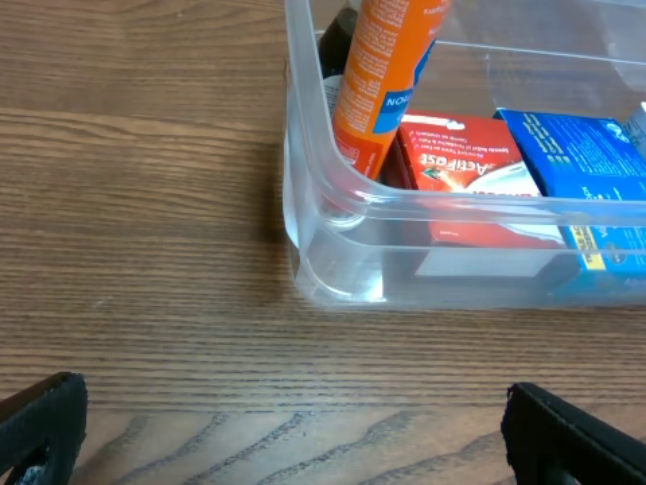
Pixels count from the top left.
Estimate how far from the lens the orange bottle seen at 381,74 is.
6.4 in
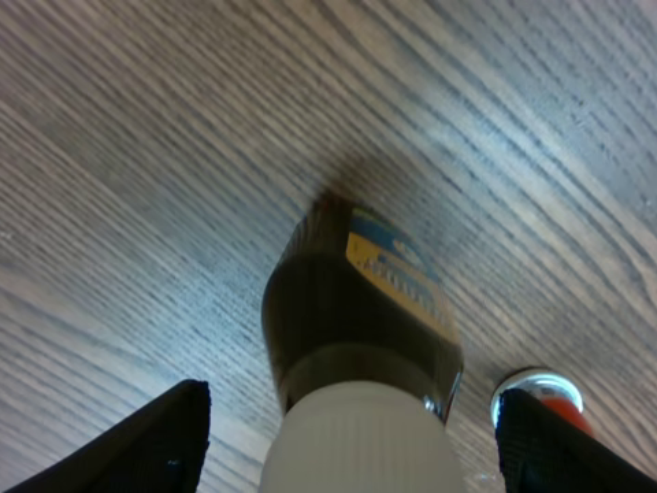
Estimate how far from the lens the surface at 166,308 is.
6.8 in
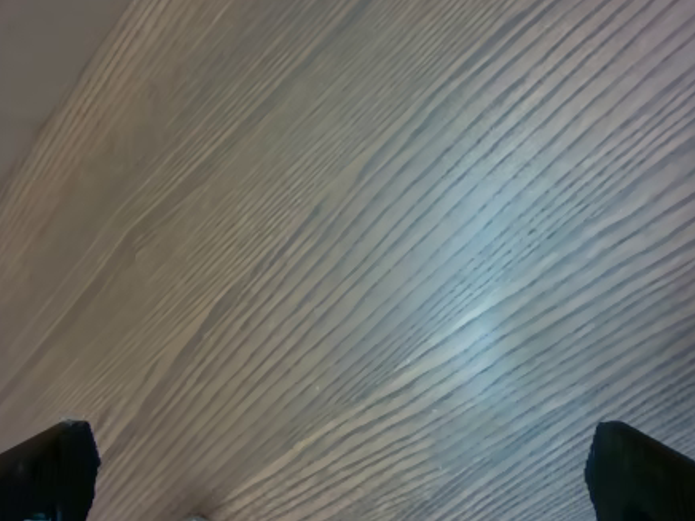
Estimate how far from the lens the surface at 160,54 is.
16.4 in
